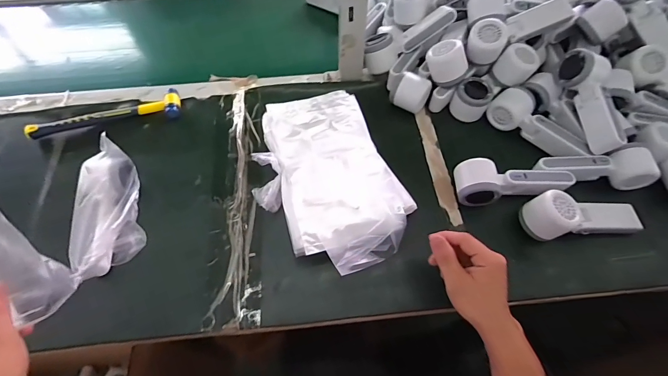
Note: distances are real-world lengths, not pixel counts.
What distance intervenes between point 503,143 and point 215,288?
517mm

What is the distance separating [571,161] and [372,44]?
37.2 centimetres

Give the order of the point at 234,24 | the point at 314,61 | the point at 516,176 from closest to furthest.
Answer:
the point at 516,176 < the point at 314,61 < the point at 234,24

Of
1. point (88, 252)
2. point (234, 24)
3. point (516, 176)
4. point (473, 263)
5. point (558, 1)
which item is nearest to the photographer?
point (473, 263)

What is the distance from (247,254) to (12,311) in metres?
0.246

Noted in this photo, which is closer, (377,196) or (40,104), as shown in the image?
(377,196)

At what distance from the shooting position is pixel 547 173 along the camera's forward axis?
1.631ft

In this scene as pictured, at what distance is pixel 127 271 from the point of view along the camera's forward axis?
0.479m

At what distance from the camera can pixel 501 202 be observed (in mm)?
534

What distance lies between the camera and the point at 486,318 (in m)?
0.373

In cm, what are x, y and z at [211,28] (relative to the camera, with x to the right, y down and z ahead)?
(-35.6, -46.6, 100.7)

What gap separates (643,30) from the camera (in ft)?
1.925

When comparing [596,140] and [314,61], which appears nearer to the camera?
[596,140]

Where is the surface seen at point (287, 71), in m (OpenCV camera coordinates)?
(-0.133, -0.332, 0.981)

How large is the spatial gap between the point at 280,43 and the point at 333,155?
0.587 metres

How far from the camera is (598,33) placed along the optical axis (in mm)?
586

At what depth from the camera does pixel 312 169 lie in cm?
47.9

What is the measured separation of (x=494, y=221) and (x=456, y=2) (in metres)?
0.412

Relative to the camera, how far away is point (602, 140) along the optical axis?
505 mm

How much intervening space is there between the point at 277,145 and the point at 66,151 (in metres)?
0.369

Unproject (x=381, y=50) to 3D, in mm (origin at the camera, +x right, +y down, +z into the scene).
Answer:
(86, -249, 622)

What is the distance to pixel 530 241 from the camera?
1.658 ft
